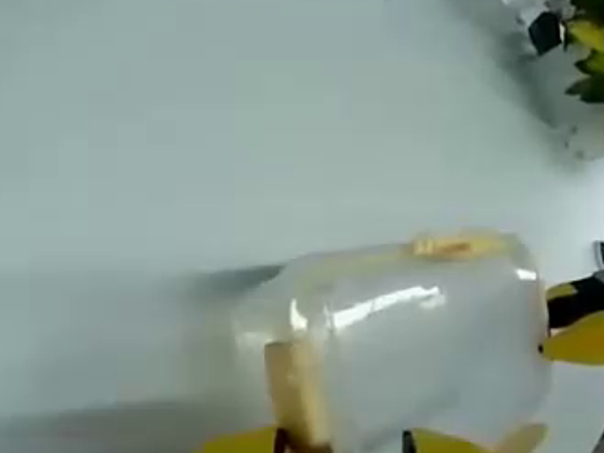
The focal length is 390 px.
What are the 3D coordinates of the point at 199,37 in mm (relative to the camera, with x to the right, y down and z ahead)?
(-64, -113, 207)

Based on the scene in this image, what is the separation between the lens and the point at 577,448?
0.343 meters

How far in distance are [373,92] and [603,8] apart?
404mm

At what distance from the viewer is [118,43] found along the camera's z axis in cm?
17.8

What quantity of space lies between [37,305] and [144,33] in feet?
0.498

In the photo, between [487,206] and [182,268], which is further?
[487,206]

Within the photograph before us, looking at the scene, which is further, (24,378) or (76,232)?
(76,232)

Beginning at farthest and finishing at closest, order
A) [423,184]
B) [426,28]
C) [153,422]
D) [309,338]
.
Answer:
1. [426,28]
2. [423,184]
3. [153,422]
4. [309,338]

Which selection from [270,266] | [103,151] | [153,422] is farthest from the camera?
[270,266]

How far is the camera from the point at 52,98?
0.153 m

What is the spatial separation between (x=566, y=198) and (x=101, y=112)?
58.1 centimetres

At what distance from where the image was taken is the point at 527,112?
0.475 meters

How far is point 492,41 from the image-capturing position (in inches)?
19.10

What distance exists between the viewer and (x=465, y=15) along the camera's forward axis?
1.486ft

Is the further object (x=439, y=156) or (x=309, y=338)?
(x=439, y=156)

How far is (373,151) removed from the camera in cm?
26.0

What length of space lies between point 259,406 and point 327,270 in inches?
3.48

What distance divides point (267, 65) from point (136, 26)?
0.086m

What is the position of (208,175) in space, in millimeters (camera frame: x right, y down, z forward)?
(-47, -26, 189)

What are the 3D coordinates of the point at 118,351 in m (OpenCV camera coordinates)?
(-0.079, 0.051, 0.144)

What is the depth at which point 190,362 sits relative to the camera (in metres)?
0.160

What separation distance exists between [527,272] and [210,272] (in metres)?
0.173

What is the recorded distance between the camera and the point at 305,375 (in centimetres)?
9.9
